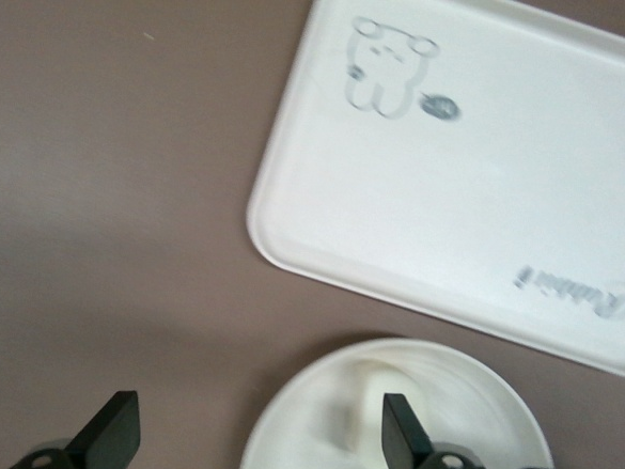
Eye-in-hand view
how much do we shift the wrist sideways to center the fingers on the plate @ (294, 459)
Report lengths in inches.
right: 0.6 in

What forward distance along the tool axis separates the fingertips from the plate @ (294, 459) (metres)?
about 0.103 m

